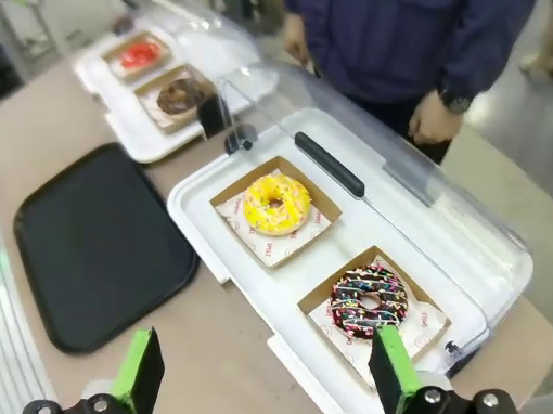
| sensor-to-yellow donut distance | 55.8 centimetres |
| width (the yellow donut) | 9.3 centimetres |
